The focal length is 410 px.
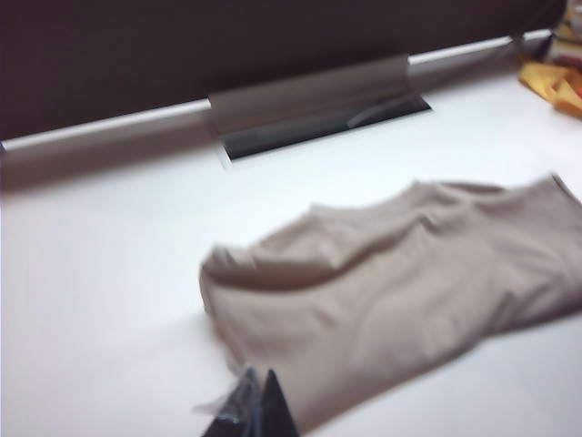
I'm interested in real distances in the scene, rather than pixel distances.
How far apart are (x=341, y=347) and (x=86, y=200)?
1.291 feet

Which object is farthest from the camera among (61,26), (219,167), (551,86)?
(551,86)

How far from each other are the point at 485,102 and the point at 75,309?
73.0cm

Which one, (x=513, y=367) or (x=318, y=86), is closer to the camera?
(x=513, y=367)

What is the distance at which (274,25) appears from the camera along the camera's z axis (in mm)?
610

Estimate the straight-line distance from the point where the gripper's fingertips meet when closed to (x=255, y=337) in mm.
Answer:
339

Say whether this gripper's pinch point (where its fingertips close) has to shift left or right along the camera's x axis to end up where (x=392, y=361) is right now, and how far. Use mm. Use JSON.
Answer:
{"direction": "right", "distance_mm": 106}

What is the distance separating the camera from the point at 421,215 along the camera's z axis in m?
0.549

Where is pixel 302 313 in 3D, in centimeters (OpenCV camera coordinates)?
(0.4, 10.0, 43.9)

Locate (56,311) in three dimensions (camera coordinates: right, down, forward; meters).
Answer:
(-0.270, 0.103, 0.463)

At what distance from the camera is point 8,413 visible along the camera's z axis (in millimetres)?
394

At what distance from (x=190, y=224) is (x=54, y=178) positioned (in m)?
0.215

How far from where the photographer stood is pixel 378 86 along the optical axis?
75.3 cm

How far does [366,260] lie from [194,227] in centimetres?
22.8

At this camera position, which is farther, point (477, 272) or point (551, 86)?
point (551, 86)

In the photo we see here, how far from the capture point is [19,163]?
601 millimetres

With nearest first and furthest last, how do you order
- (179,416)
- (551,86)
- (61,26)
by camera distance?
(179,416), (61,26), (551,86)

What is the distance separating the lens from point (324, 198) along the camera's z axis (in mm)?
590

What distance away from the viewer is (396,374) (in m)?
0.432

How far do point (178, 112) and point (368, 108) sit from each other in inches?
12.89

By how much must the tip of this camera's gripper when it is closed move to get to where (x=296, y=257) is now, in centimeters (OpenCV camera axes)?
(0.7, 0.3, 35.6)

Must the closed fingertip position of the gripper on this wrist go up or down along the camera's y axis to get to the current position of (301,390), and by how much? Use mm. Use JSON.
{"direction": "down", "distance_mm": 126}

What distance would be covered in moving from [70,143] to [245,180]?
0.914 ft

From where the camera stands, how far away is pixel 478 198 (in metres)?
0.577

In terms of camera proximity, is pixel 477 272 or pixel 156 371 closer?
pixel 156 371

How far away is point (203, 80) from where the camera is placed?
24.88 inches

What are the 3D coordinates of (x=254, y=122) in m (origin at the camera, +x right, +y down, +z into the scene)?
(-0.074, -0.162, 0.688)
